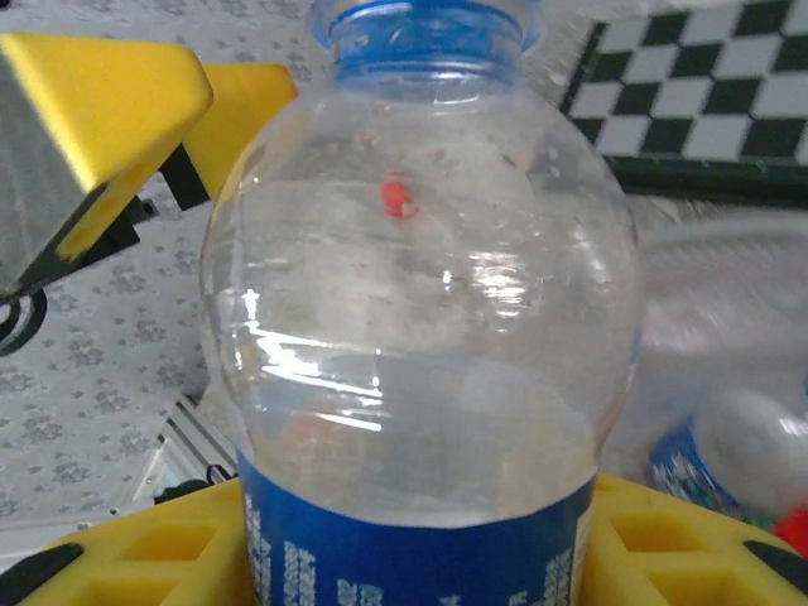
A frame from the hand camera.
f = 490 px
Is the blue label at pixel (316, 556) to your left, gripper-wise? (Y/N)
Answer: Y.
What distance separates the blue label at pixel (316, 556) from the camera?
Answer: The camera is 0.060 metres from the blue label at pixel (316, 556).
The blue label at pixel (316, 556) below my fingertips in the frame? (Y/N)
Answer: Y.
